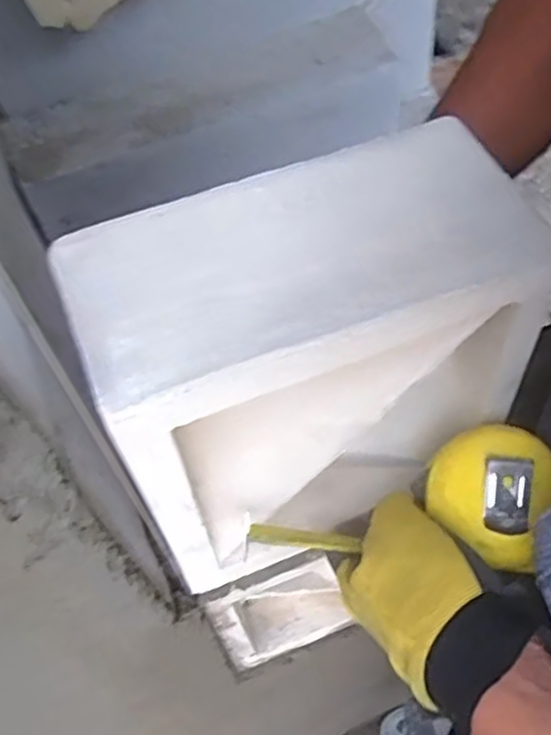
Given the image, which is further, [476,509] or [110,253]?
[476,509]

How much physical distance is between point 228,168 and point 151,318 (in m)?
0.889

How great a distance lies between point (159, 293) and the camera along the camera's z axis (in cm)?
30.4

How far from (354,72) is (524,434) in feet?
2.907

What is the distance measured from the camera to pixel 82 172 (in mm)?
1068

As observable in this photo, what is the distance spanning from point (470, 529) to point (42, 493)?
202 mm

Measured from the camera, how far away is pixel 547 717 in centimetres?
26.4

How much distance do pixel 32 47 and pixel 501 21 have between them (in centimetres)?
85.6

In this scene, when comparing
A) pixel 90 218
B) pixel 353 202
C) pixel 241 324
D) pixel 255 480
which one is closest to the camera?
pixel 241 324

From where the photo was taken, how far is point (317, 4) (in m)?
1.205

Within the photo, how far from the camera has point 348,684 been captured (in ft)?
2.756

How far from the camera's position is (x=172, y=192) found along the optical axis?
1138 mm

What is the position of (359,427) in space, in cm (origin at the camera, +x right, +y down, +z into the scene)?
(4.1, 3.0, 35.7)

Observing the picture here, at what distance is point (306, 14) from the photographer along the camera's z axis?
120.8cm

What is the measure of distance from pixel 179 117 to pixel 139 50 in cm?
13.0

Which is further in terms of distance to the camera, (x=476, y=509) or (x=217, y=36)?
(x=217, y=36)

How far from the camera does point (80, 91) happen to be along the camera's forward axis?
3.781 ft

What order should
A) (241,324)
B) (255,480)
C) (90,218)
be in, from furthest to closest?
(90,218)
(255,480)
(241,324)

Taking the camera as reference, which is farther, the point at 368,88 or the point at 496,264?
the point at 368,88

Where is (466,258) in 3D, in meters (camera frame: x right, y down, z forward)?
(0.078, -0.044, 0.300)

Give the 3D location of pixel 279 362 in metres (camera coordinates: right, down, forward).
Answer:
(0.002, -0.001, 0.284)

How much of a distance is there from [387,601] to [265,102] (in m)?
0.945

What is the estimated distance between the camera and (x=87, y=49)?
3.670 ft
